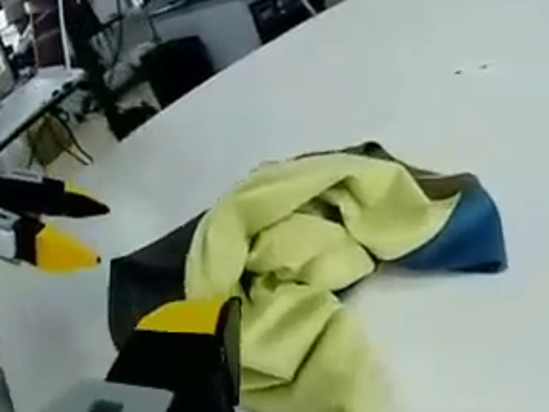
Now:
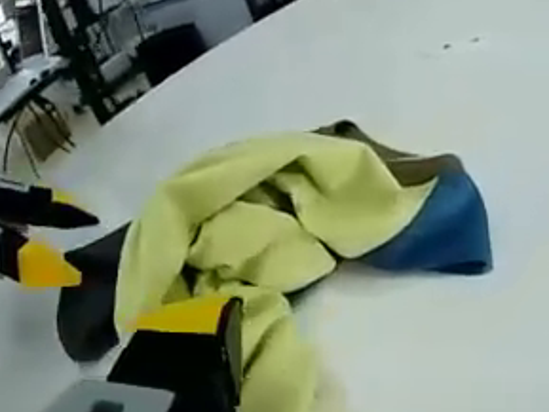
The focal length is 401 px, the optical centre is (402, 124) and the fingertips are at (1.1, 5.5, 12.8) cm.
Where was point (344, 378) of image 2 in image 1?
[389, 362]
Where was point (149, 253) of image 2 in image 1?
[216, 260]
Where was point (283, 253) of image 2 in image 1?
[332, 257]
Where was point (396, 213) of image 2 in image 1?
[426, 223]
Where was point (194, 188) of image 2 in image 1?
[258, 203]
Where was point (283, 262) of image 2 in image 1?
[332, 265]
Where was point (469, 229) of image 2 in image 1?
[487, 236]
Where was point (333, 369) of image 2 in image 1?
[379, 354]
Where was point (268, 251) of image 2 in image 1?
[320, 255]
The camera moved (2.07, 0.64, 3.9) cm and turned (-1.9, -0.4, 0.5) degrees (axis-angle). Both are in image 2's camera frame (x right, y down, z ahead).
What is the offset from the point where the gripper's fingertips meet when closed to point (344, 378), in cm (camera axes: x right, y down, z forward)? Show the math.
Same point in image 1: (389, 362)
Lens distortion: too large to triangulate
Depth by eye ≈ 15.4 cm
Right of the camera ≈ -2.6 cm
Down from the camera ≈ 11.5 cm
From the fingertips = (right, down, depth) - fingertips = (-2.6, 11.5, 15.4) - (1.1, 5.5, 12.8) = (-3.7, 6.0, 2.6) cm
Between the fingers? no
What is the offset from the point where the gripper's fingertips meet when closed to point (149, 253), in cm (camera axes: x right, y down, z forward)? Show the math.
Same point in image 1: (216, 260)
Lens distortion: too large to triangulate
Depth by eye ≈ 15.8 cm
Right of the camera ≈ -12.2 cm
Down from the camera ≈ 6.2 cm
From the fingertips = (right, down, depth) - fingertips = (-12.2, 6.2, 15.8) - (1.1, 5.5, 12.8) = (-13.3, 0.7, 3.0) cm
Between the fingers? no
